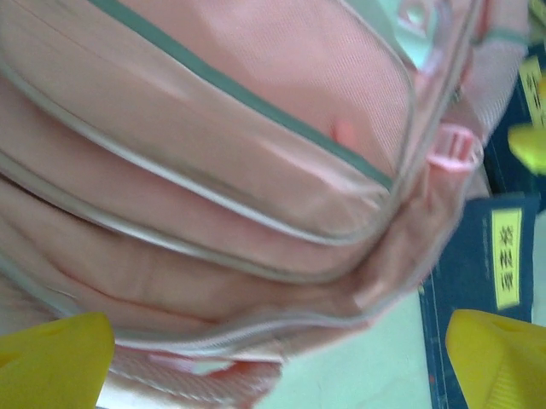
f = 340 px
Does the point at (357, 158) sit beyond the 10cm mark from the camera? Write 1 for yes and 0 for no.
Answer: 1
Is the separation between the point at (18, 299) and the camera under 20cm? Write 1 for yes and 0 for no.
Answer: 1
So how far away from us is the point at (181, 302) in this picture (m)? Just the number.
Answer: 0.150
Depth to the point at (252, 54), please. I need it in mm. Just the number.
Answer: 177
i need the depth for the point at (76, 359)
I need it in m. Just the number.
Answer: 0.079
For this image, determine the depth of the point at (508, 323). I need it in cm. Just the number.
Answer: 8.1
